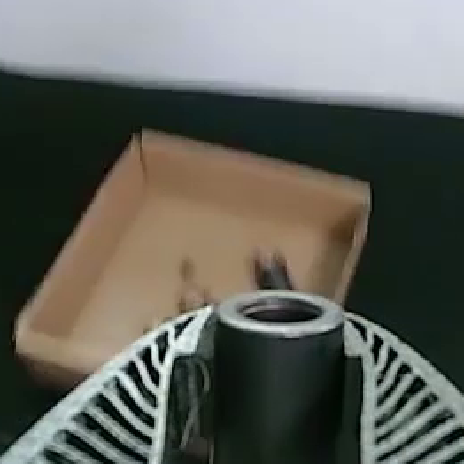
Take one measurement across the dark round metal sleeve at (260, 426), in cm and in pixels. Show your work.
Actual size: about 1.9 cm
Edges: (215, 426), (339, 427)
Apparent size = sqrt((339 - 215)^2 + (427 - 426)^2) = 124 px
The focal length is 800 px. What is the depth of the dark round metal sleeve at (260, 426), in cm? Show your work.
Depth = focal length * actual size / apparent size = 800 * 1.9 / 124 = 12.3 cm
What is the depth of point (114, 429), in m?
0.104
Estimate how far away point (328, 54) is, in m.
0.579
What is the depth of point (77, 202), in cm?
54.8
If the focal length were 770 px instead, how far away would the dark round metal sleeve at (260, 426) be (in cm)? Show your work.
Depth = focal length * actual size / apparent size = 770 * 1.9 / 124 = 11.8 cm
